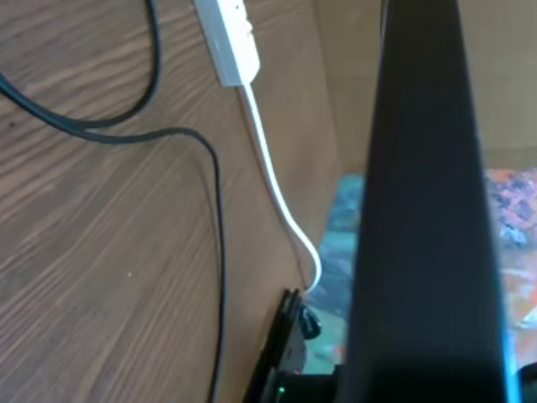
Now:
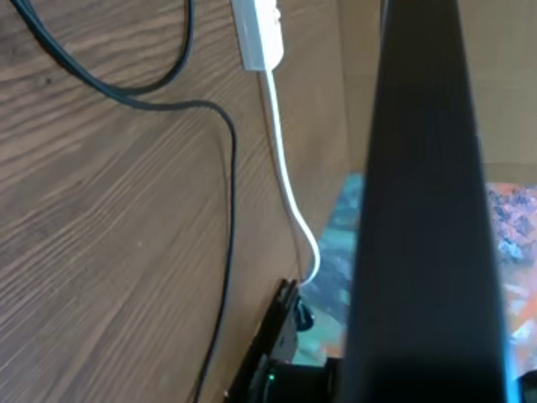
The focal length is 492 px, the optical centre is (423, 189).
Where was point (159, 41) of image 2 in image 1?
[127, 69]
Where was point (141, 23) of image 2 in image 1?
[104, 54]
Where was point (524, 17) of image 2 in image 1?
[502, 1]
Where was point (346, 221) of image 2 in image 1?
[345, 222]
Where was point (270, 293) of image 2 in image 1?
[274, 305]
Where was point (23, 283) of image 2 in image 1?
[9, 330]
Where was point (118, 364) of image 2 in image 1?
[120, 397]
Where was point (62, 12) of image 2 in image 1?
[18, 53]
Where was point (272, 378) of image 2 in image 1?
[282, 390]
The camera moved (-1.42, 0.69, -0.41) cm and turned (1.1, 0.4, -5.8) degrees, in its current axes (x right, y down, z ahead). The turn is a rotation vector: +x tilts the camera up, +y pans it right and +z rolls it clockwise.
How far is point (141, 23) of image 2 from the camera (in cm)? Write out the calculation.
Match in image 1: (104, 54)
Lens distortion: small
Without the rotation = (104, 54) rotated by (-1.1, -0.4, 5.8) degrees = (116, 32)
Shift in x = 116 - 141 = -25 px
Pixels from centre = 116 - 423 = -307 px
Depth = (focal length · move right - pixels from centre · move ahead) / shift = (492 · (-1.42) - (-307) · (-0.41)) / (-25) = (-698.64 - 125.87) / (-25) = -824.51 / (-25) = 33.0 cm
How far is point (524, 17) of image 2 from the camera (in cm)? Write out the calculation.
Match in image 1: (502, 1)
Lens distortion: small
Without the rotation = (502, 1) rotated by (-1.1, -0.4, 5.8) degrees = (516, 21)
Shift in x = 516 - 524 = -8 px, too small to triangulate
Depth by eye ≈ 85.1 cm
